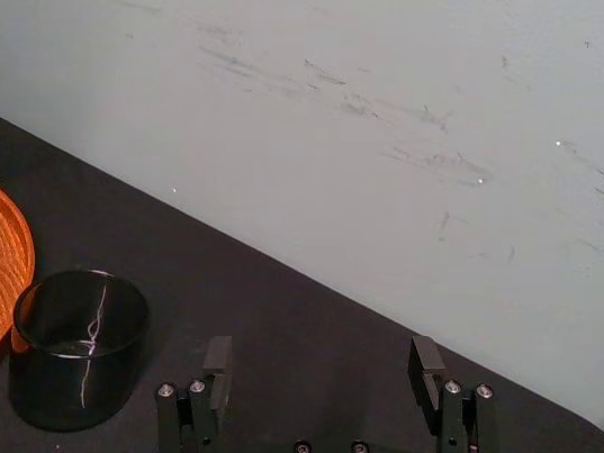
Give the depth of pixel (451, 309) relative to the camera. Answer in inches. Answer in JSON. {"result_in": 16.0}
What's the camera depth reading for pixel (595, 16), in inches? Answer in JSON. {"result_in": 11.8}
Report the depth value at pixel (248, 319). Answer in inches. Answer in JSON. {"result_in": 13.9}
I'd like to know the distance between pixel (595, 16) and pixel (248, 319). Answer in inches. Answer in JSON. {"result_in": 13.2}
